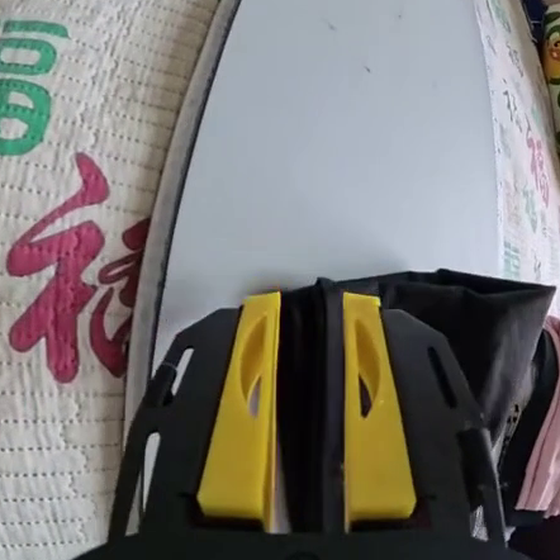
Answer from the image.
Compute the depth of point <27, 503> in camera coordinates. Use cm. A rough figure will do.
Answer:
14 centimetres.
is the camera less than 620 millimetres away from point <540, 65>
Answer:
No.
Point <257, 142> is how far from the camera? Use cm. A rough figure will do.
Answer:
23 centimetres.
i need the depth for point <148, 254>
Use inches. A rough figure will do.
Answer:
8 inches.
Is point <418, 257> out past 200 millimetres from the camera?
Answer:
Yes.
